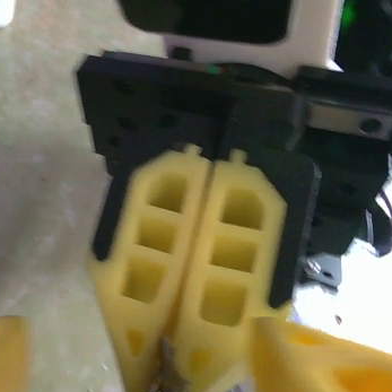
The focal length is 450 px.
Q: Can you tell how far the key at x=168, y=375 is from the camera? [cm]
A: Approximately 10.6cm
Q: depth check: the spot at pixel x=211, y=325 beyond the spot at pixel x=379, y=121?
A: No
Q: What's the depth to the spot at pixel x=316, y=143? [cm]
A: Approximately 15.2cm
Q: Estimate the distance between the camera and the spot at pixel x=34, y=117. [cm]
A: Approximately 43.5cm
